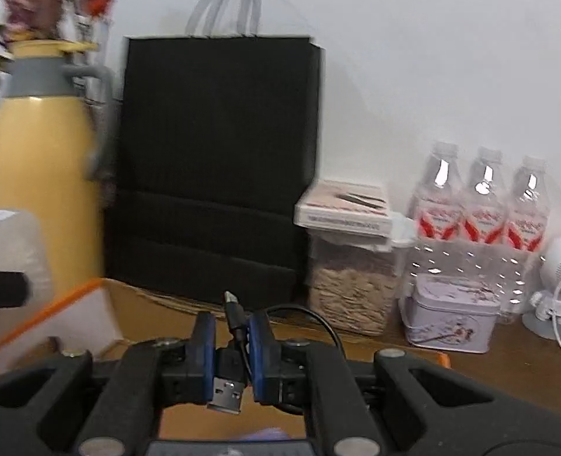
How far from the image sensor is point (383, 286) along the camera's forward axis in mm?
472

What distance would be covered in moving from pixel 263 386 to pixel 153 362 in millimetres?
25

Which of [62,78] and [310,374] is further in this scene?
[62,78]

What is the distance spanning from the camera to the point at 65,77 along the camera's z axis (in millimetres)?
410

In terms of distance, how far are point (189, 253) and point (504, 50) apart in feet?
1.632

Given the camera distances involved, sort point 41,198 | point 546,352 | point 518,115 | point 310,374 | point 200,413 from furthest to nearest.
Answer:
point 518,115, point 546,352, point 41,198, point 200,413, point 310,374

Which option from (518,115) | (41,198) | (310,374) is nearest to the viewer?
(310,374)

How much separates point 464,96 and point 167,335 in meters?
0.464

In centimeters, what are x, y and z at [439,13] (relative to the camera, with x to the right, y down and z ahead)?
(21.8, -27.9, 49.9)

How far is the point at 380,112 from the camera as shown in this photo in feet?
1.815

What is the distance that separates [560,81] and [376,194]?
0.316m

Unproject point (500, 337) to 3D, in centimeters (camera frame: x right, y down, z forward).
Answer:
(28.9, 14.1, 50.2)

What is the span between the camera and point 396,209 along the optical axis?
1.910ft

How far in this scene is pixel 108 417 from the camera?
2.44 inches

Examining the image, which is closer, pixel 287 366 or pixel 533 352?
pixel 287 366

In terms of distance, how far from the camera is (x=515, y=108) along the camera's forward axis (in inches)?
19.99

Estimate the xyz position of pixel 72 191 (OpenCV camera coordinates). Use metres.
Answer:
(-0.221, -0.039, 0.426)

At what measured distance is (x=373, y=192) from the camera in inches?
20.96

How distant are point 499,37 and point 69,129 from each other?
54.7cm

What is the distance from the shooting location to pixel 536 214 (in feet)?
1.618

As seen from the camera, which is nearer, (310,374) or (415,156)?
(310,374)

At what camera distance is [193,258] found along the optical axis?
0.536 metres
